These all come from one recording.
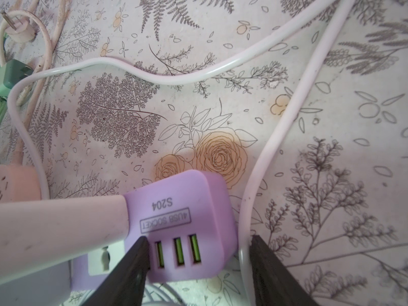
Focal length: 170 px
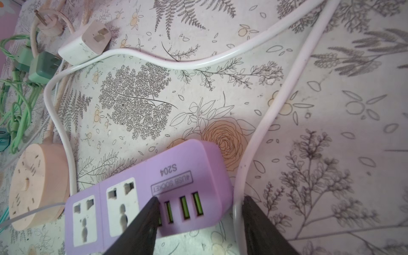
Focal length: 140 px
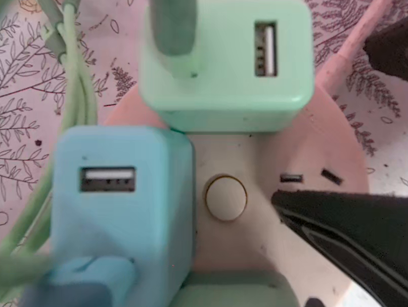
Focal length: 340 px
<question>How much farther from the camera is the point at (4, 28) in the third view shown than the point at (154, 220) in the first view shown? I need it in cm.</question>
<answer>6.2</answer>
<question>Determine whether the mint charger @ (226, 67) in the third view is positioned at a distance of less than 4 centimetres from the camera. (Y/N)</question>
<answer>N</answer>
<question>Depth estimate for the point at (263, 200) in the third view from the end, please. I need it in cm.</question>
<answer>10.4</answer>
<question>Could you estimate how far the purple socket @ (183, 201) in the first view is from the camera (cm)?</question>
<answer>9.2</answer>
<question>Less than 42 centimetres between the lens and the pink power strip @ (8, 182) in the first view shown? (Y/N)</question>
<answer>Y</answer>
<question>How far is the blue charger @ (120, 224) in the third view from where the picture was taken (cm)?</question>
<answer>7.7</answer>
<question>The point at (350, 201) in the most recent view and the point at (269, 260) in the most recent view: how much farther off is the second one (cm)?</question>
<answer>3.7</answer>
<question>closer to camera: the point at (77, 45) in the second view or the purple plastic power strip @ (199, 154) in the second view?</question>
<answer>purple plastic power strip @ (199, 154) in the second view</answer>
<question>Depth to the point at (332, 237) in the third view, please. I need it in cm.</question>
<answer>8.7</answer>
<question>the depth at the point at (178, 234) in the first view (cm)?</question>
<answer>8.9</answer>
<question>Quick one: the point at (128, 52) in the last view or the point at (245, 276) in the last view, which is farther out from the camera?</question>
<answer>point at (128, 52) in the last view</answer>
